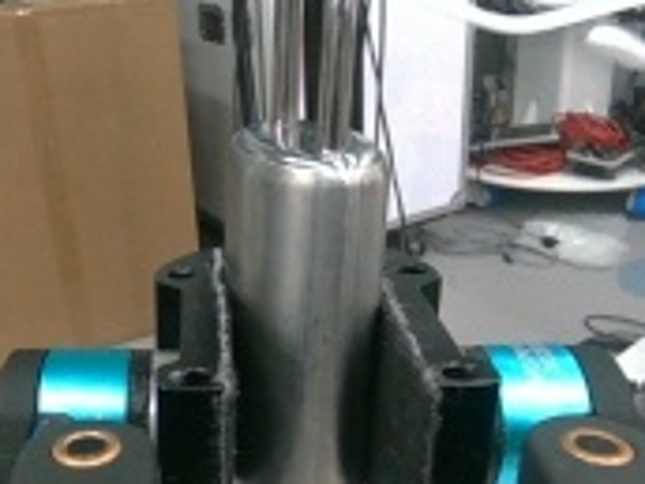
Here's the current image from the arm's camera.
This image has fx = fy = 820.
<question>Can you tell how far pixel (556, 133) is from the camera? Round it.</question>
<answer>3.0 meters</answer>
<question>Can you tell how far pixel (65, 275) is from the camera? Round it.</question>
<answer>2.0 meters</answer>
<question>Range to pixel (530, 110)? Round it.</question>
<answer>3.1 meters</answer>
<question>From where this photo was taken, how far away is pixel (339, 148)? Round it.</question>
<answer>0.1 meters</answer>
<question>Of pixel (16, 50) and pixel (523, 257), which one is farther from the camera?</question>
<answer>pixel (523, 257)</answer>
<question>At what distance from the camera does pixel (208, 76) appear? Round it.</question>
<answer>2.4 meters</answer>
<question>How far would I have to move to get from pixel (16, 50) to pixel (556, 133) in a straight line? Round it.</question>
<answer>1.9 meters</answer>
